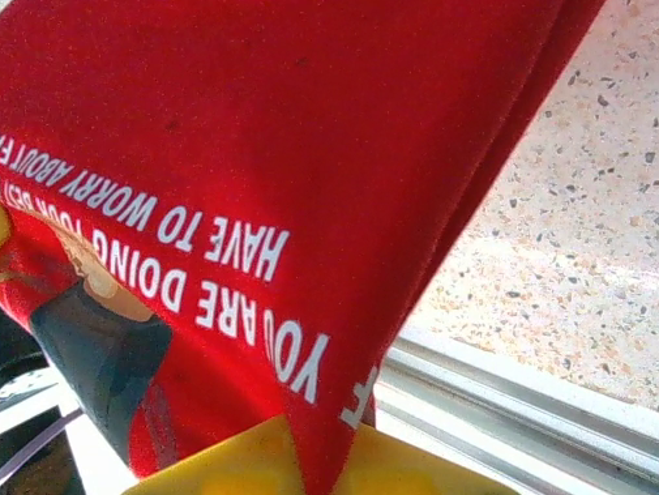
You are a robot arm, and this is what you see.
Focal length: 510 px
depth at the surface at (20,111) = 16.6 cm
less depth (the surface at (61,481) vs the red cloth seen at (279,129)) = the red cloth seen at (279,129)
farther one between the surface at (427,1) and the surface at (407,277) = the surface at (427,1)
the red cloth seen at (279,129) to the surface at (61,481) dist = 220.5 cm
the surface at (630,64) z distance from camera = 15.7 cm
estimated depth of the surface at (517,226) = 19.7 cm
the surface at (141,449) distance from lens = 12.1 cm
